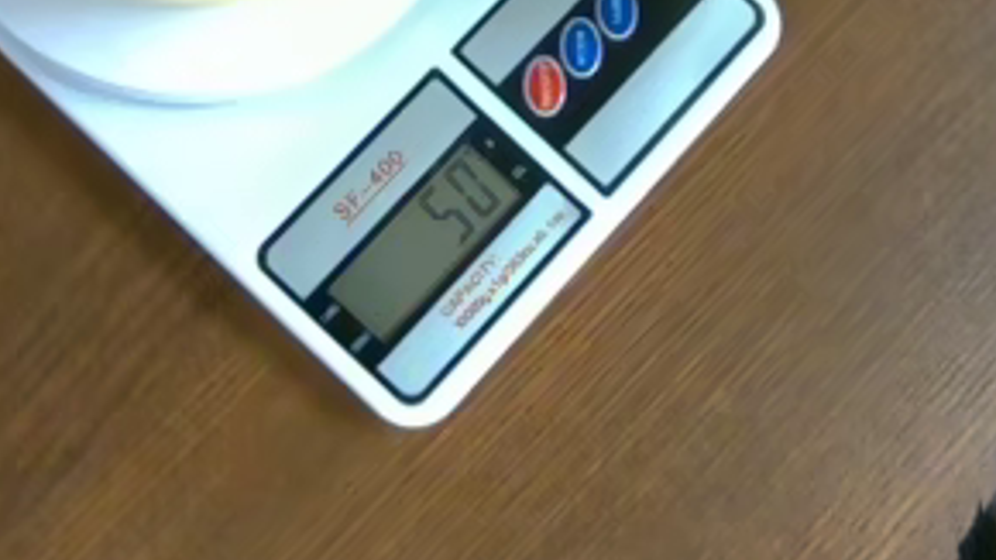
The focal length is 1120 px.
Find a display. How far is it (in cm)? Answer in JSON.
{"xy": [461, 204], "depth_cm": 28.7}
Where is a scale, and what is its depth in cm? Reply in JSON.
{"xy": [400, 128], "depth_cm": 28.8}
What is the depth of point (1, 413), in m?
0.292
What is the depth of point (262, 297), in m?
0.279
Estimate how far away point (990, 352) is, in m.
0.296
